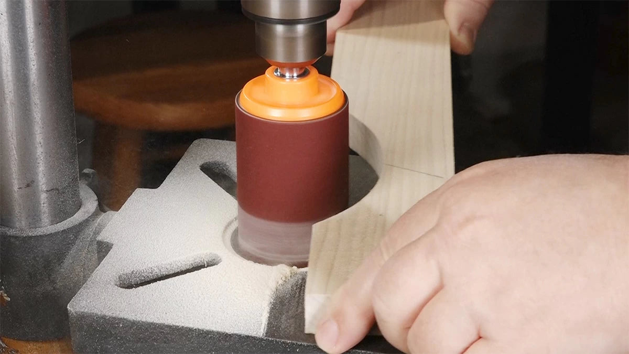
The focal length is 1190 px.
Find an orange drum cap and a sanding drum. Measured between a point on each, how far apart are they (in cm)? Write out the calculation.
Orange drum cap: pixel (291, 96), depth: about 54.3 cm
Sanding drum: pixel (288, 162), depth: about 54.3 cm
Difference across the image: about 3.0 cm
Depth difference = 54.3 - 54.3 = 0.0 cm
Total distance = sqrt(difference across the image^2 + depth difference^2) = sqrt(3.0^2 + 0.0^2) = 3.0 cm
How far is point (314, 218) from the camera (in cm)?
56.2
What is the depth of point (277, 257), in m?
0.57
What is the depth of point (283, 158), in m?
0.54
